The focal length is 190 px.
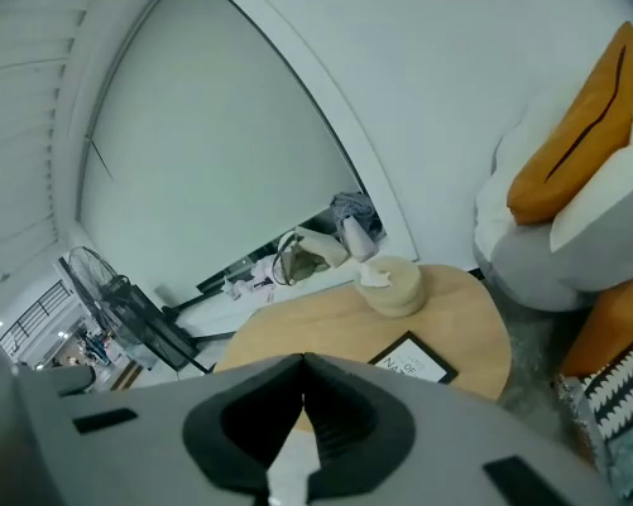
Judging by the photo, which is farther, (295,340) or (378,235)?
(378,235)

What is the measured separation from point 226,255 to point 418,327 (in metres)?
1.396

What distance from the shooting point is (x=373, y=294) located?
1.597ft

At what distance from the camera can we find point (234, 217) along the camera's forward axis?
122.9 centimetres

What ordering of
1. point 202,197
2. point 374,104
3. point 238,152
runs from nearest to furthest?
1. point 374,104
2. point 238,152
3. point 202,197

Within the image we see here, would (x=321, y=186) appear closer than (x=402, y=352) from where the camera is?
No

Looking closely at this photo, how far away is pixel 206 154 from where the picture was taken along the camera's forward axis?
1013 millimetres

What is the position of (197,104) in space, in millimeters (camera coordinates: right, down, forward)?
(-681, -891, 846)

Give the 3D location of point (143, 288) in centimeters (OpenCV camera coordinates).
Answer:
(-227.4, 44.5, 193.3)

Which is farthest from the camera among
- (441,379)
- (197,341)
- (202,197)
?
(197,341)

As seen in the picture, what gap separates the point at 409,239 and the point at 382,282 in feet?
1.429

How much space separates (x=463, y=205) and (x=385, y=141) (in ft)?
1.360

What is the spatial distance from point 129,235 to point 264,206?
1.661 m

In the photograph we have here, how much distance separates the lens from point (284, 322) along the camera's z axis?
725mm

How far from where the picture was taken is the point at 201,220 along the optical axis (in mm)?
1269

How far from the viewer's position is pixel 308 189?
1076 mm

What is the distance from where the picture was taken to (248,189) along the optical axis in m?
1.113

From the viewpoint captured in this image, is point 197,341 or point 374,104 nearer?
point 374,104

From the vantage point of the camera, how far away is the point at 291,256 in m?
1.025

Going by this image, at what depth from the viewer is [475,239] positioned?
56.4 cm

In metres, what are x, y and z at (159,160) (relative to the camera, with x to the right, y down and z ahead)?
(-1.107, -0.680, 1.051)

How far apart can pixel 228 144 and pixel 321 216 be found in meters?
0.719

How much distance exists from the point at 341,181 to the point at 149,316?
218.5 centimetres
